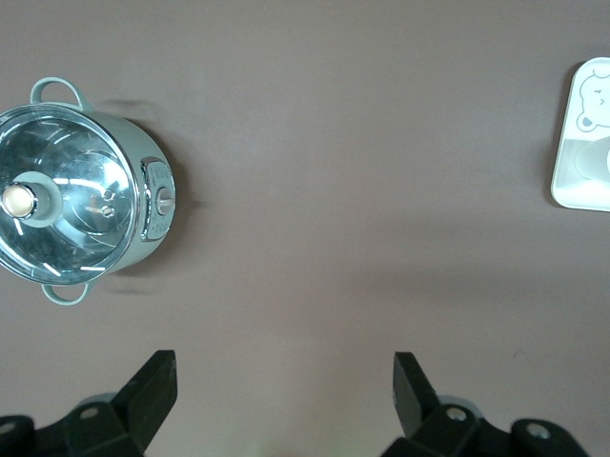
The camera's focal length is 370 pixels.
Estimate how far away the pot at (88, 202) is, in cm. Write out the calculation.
True size ≈ 25.8 cm
Opposite edges: (13, 271), (123, 119)
Size in pixels = √((123 - 13)² + (271 - 119)²) = 188 px
Distance from the camera = focal length · true size / size in pixels = 370 · 25.8 / 188 = 50.8 cm
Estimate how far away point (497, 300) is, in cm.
61.0
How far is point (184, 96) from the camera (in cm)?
58.7
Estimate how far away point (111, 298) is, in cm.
64.9
